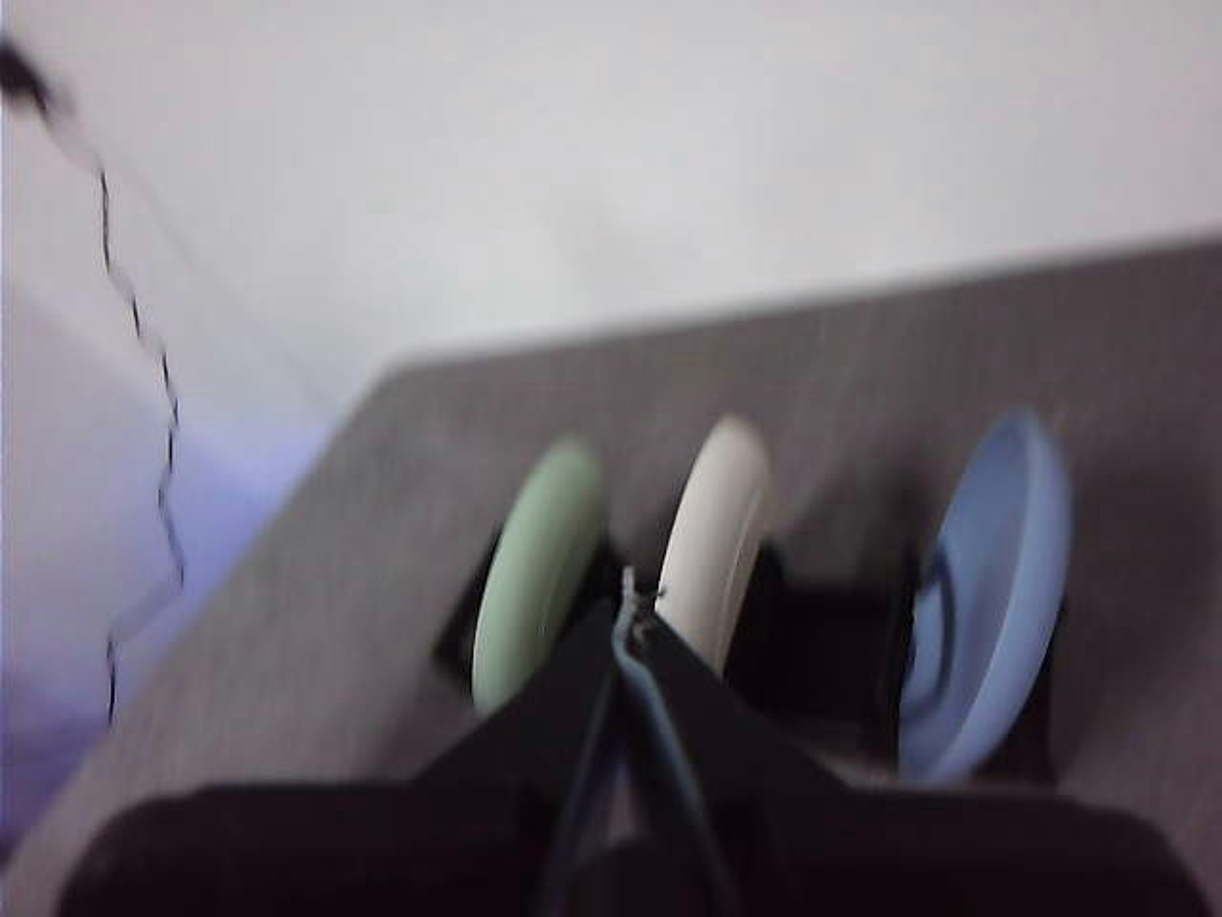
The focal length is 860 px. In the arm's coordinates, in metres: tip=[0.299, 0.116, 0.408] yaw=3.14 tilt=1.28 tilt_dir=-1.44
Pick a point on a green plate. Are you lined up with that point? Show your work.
Green plate: at (537, 570)
Where the gripper would land if lowered vertically: below the picture
Error right in the picture ≈ -0.163 m
Error up in the picture ≈ 0.277 m
Picture right, in the arm's axes = (cos(yaw), sin(yaw)) = (cos(3.14), sin(3.14)) = (-1.000, 0.002)
Picture up, in the arm's axes = (-sin(yaw), cos(yaw)) = (-0.002, -1.000)
Move = error right * picture right + error up * picture up = -0.163 * (-1.000, 0.002) + 0.277 * (-0.002, -1.000) = (0.162, -0.277) m
New position = tip + move = (0.299, 0.116) + (0.162, -0.277) = (0.461, -0.161) m
Length of the move = sqrt(0.162^2 + (-0.277)^2) = 0.321 m
Lined up (within 0.02 m)? 0.321 >= 0.02, so no
